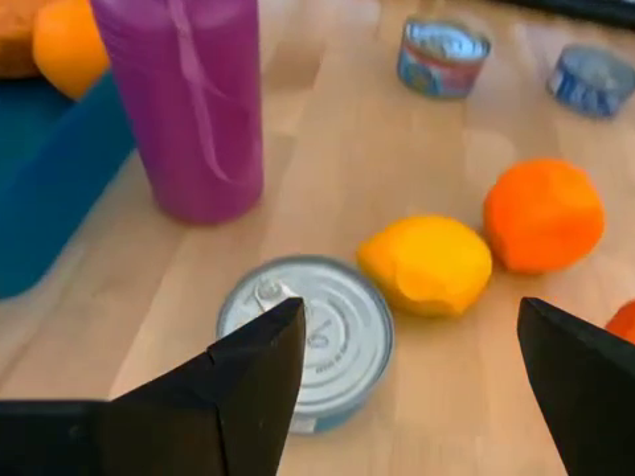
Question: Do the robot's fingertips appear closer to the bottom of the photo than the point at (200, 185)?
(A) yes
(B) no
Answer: A

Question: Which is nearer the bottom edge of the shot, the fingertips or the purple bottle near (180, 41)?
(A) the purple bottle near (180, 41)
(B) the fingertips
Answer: B

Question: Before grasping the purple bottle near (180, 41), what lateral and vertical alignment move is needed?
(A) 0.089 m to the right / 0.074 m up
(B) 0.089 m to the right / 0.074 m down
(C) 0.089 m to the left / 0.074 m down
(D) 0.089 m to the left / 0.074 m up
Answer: D

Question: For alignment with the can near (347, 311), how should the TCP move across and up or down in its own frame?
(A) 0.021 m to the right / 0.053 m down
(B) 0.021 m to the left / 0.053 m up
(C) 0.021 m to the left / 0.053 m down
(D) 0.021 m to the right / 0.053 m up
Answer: C

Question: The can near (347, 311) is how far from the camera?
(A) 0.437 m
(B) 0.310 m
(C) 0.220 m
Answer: C

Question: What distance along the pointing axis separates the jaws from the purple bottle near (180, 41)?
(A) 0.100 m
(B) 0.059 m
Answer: A

